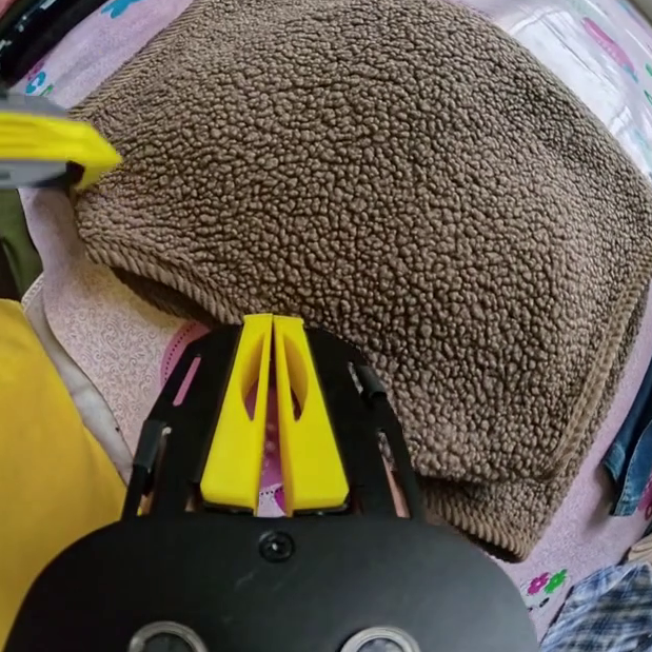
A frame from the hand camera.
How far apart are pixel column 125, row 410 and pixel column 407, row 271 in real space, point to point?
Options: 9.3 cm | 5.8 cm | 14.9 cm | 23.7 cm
23.7 cm

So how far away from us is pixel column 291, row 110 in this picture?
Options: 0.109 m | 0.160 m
0.160 m

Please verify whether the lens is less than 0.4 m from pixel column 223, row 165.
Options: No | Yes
Yes

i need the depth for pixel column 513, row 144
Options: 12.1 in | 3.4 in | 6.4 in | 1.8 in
6.4 in

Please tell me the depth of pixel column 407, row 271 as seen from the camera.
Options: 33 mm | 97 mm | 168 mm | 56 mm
168 mm

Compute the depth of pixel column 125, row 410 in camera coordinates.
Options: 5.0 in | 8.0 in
8.0 in

